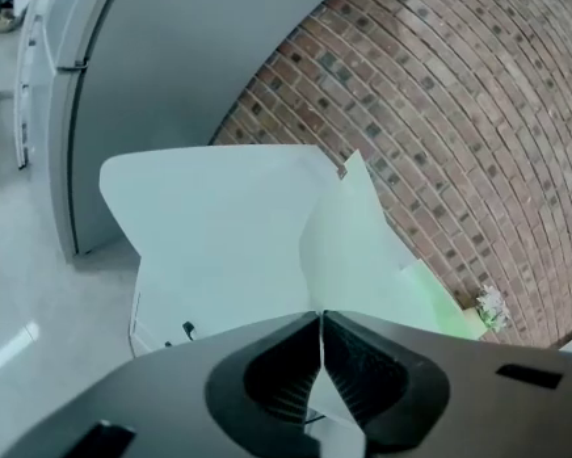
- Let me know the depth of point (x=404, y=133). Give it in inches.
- 19.6 inches.
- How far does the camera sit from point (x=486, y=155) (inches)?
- 16.0 inches.
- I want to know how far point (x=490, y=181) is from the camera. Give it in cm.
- 42.8 centimeters.
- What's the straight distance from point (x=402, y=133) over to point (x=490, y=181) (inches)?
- 13.8 inches.
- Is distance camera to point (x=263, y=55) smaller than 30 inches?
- Yes.
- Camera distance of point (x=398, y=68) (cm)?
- 42.6 centimeters.
